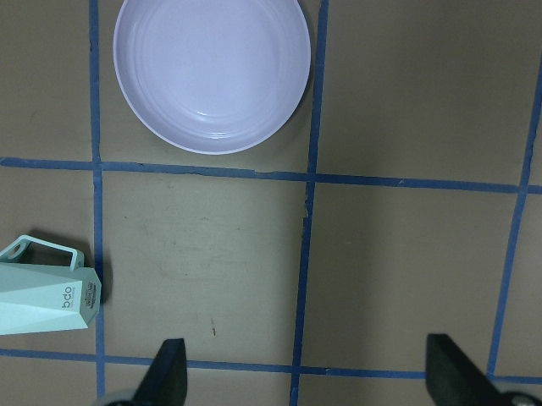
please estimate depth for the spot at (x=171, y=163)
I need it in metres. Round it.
0.44 m
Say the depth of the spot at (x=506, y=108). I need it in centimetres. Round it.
43 cm
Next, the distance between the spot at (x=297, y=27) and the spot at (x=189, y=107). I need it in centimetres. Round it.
14 cm
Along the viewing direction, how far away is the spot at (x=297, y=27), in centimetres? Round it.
40 cm
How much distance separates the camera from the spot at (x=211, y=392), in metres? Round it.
0.49 m
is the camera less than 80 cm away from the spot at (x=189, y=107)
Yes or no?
Yes
